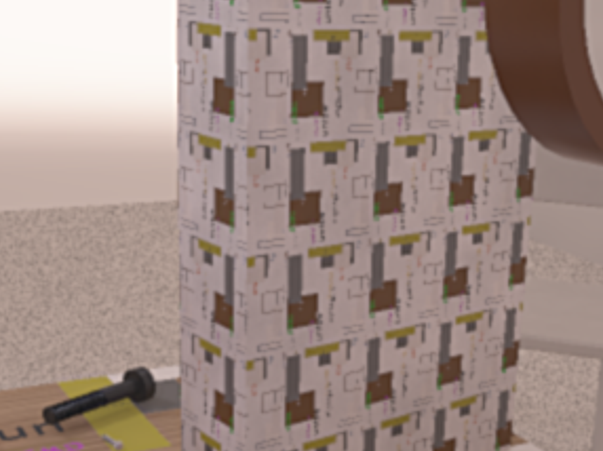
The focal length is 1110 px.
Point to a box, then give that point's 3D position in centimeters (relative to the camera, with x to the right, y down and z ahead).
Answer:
[340,180], at (1.9, -2.2, 54.2)

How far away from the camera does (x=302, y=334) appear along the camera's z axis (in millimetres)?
547

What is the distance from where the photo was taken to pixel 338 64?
20.78 inches

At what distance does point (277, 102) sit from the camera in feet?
1.680

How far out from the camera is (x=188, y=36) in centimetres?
53.8

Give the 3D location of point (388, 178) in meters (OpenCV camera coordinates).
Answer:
(0.044, -0.024, 0.559)

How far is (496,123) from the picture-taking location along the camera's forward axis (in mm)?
596

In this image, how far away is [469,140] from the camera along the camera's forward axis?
23.09 inches

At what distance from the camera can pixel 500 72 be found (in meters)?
0.267

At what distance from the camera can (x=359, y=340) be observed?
1.869 ft
